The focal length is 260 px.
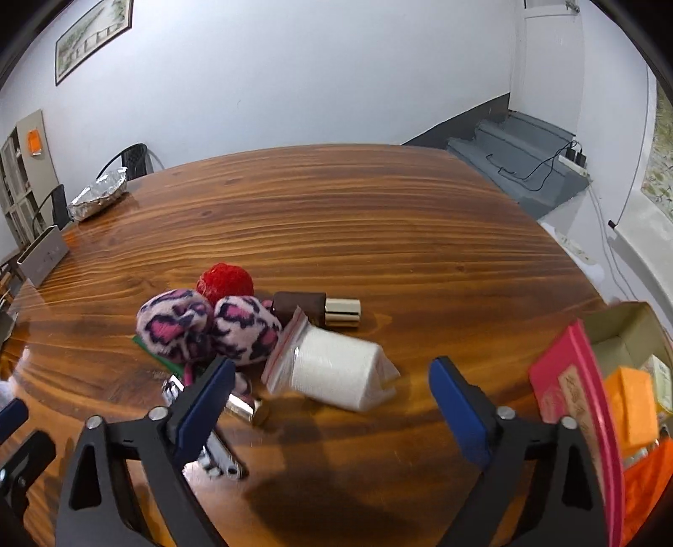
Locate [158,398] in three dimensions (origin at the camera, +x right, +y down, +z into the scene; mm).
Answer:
(-115, 74, 132)

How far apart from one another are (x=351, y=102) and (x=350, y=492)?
5.763ft

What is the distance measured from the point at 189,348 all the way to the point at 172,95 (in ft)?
6.56

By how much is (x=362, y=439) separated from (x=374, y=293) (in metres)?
0.11

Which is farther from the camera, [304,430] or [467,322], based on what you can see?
[467,322]

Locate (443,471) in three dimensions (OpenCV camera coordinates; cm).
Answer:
(6.1, 9.9, 10.2)

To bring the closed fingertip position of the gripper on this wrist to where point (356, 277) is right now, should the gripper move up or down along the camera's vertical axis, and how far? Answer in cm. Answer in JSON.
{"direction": "up", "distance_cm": 4.4}

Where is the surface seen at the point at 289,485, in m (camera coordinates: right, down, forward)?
(-0.021, 0.102, 0.102)

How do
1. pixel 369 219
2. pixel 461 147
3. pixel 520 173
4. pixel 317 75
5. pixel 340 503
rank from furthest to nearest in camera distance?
pixel 461 147, pixel 317 75, pixel 520 173, pixel 369 219, pixel 340 503

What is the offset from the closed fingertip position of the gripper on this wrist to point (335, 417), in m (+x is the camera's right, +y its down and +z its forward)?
(0.001, 0.036, 0.001)

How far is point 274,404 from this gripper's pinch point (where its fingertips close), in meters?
0.05

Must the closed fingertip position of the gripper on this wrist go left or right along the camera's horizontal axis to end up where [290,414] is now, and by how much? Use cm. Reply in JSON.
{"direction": "left", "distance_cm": 2.4}

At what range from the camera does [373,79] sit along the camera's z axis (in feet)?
3.93

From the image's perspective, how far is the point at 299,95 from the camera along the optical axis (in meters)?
1.28

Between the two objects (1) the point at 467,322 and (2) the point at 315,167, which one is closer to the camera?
(1) the point at 467,322

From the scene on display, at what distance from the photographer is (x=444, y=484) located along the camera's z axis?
0.10 m

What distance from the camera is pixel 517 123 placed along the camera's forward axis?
3.683ft

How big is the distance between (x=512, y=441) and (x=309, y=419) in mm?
107

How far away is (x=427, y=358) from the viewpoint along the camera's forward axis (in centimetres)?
15.5

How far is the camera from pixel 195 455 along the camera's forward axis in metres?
0.06

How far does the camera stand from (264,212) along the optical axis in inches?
11.71

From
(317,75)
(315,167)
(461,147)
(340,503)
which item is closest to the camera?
(340,503)

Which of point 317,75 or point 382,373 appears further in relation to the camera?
point 317,75

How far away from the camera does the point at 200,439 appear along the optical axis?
0.225ft

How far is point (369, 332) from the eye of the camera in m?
0.17

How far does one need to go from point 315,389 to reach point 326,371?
0.01 metres

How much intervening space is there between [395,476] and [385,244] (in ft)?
0.65
